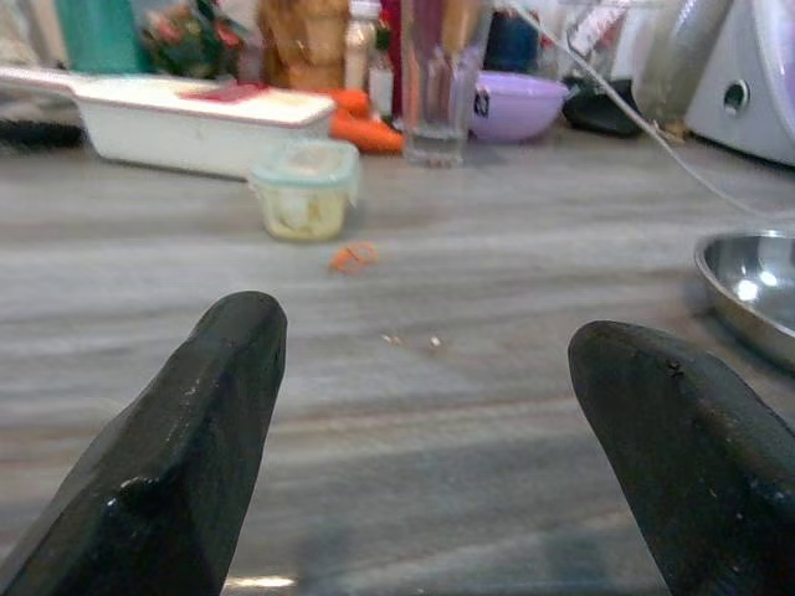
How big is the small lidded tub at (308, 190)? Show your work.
Actual size ≈ 6.8 cm
Opposite edges: (254, 190), (358, 190)
Size in pixels = 358 - 254 = 104 px
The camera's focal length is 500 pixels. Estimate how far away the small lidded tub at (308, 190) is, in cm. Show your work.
Distance from the camera = focal length × actual size / size in pixels = 500 × 6.8 / 104 = 32.7 cm
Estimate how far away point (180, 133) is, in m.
0.41
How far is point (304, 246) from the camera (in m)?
0.33
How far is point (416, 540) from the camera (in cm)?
15.7
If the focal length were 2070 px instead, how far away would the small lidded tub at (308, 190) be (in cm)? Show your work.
Distance from the camera = focal length × actual size / size in pixels = 2070 × 6.8 / 104 = 135.3 cm
